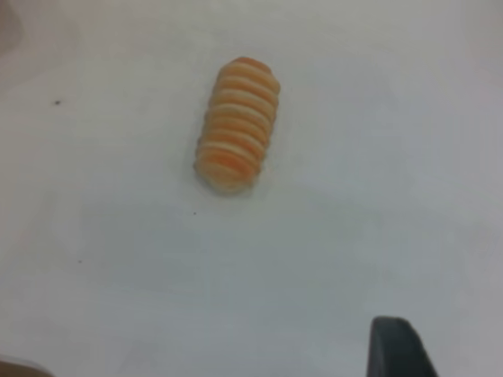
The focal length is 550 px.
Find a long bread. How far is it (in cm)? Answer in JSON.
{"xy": [236, 124], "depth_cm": 48.1}
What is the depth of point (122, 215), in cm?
47.4
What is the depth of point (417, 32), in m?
0.628
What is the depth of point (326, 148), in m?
0.534
